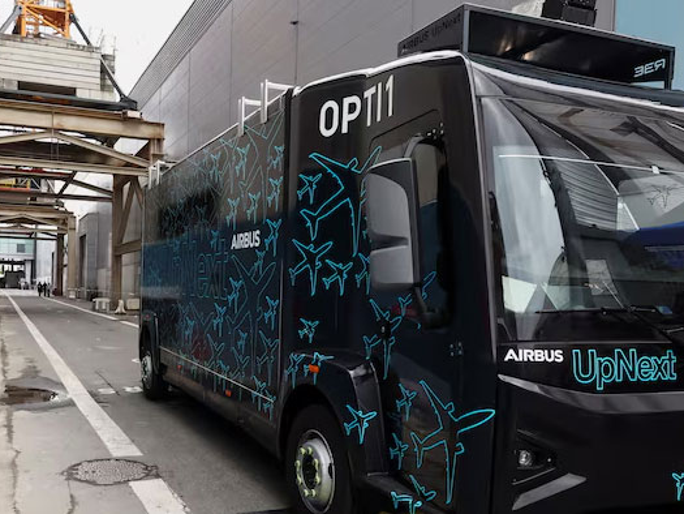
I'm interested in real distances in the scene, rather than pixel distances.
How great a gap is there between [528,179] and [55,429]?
639 cm

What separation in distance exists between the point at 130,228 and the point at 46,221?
27.3 m

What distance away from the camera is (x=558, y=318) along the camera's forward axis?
9.93ft

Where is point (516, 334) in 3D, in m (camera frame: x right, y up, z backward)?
(0.78, -0.35, -2.96)

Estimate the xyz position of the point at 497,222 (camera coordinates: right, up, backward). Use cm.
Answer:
(72, 16, -306)

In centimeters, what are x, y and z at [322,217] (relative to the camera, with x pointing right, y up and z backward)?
(-13, 27, -435)

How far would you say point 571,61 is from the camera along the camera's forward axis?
3.95 meters

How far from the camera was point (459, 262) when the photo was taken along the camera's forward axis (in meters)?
3.16

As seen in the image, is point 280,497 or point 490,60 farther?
point 280,497

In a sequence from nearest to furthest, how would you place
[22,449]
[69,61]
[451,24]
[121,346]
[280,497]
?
1. [451,24]
2. [280,497]
3. [22,449]
4. [121,346]
5. [69,61]

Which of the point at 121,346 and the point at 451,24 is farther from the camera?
the point at 121,346

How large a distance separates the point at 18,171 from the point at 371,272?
37.3m

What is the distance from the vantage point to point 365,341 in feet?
12.8

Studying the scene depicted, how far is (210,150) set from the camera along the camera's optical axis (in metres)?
6.78

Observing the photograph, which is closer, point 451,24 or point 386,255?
point 386,255

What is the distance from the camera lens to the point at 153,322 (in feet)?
29.4

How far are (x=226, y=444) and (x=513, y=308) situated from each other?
477cm

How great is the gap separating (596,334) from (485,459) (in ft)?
2.54

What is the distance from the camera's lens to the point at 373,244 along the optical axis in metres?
3.34

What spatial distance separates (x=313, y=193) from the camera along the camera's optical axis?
175 inches

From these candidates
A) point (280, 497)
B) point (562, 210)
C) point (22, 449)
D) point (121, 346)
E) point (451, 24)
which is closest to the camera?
point (562, 210)

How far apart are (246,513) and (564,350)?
116 inches

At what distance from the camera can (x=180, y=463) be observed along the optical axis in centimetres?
614
